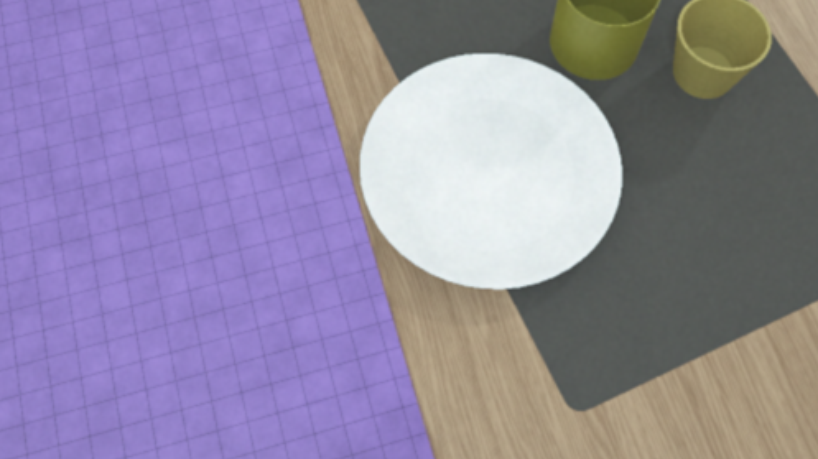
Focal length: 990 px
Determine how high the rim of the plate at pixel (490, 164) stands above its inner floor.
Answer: around 1.6 centimetres
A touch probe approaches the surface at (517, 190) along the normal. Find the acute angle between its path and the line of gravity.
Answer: around 0 deg
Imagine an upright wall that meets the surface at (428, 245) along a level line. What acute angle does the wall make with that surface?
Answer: around 68 deg
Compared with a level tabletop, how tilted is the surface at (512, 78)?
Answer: around 22 deg
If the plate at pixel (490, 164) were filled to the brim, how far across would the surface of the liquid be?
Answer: around 24.4 centimetres
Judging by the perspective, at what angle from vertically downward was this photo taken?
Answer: around 23 deg
